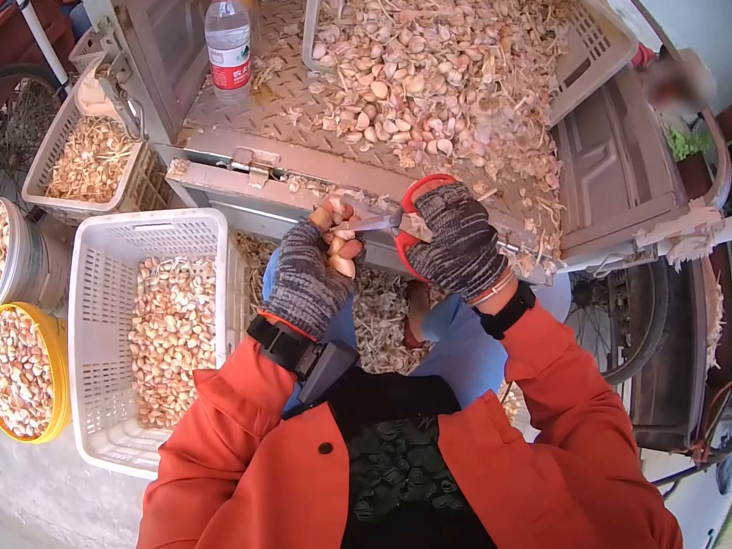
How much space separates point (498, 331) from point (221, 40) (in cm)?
50.1

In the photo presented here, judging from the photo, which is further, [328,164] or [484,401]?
[328,164]

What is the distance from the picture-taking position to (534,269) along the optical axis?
57.0 centimetres

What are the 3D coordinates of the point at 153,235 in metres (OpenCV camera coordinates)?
(-0.483, -0.091, 0.640)

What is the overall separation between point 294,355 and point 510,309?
0.742 feet

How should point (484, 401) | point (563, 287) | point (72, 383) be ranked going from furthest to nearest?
point (563, 287) > point (72, 383) > point (484, 401)

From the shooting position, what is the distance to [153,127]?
0.37m

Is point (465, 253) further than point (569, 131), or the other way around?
point (569, 131)

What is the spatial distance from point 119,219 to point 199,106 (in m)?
0.30

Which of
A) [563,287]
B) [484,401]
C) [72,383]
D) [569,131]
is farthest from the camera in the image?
[563,287]

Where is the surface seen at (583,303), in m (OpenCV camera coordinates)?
(0.704, 0.092, 0.890)

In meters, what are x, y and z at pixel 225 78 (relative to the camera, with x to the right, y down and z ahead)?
(-0.202, -0.299, 0.402)

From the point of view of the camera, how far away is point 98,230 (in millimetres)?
537

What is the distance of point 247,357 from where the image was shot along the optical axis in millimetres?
280

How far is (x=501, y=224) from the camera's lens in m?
0.55

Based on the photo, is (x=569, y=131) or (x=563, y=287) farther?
(x=563, y=287)

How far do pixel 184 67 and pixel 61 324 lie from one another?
623 mm

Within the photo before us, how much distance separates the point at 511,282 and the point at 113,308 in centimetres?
84.4

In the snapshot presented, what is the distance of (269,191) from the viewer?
46.7cm

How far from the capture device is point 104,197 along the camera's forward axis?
0.63 metres

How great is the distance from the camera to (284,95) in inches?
19.32

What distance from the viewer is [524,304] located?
320 millimetres

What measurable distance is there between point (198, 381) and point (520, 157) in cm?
63.8
